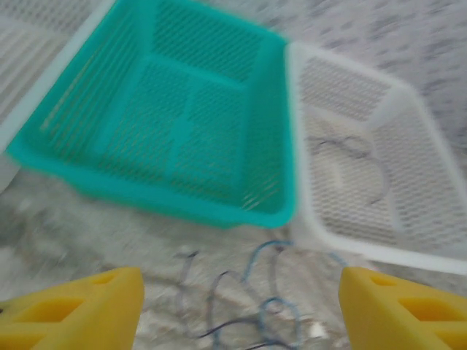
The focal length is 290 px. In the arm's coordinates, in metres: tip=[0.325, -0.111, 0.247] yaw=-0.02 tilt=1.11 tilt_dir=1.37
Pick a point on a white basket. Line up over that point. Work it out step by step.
White basket: pixel (412, 226)
Spot straight below the gripper: (160, 349)
Error right in the picture ~ 0.341 m
Error up in the picture ~ 0.165 m
Picture right, in the arm's axes = (cos(yaw), sin(yaw)) = (cos(-0.02), sin(-0.02)) = (1.000, -0.020)
Picture up, in the arm's axes = (-sin(yaw), cos(yaw)) = (0.020, 1.000)
Move = error right * picture right + error up * picture up = 0.341 * (1.000, -0.020) + 0.165 * (0.020, 1.000) = (0.344, 0.158) m
New position = tip + move = (0.325, -0.111) + (0.344, 0.158) = (0.669, 0.047) m
Distance to move = sqrt(0.344**2 + 0.158**2) = 0.379 m
Lined up to begin with (within 0.02 m)? 0.379 >= 0.02, so no
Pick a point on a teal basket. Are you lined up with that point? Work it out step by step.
Teal basket: pixel (164, 119)
Spot straight below the gripper: (160, 349)
Error right in the picture ~ -0.041 m
Error up in the picture ~ 0.287 m
Picture right, in the arm's axes = (cos(yaw), sin(yaw)) = (cos(-0.02), sin(-0.02)) = (1.000, -0.020)
Picture up, in the arm's axes = (-sin(yaw), cos(yaw)) = (0.020, 1.000)
Move = error right * picture right + error up * picture up = -0.041 * (1.000, -0.020) + 0.287 * (0.020, 1.000) = (-0.035, 0.288) m
New position = tip + move = (0.325, -0.111) + (-0.035, 0.288) = (0.290, 0.177) m
Distance to move = sqrt((-0.035)**2 + 0.288**2) = 0.290 m
Lined up (within 0.02 m)? 0.290 >= 0.02, so no
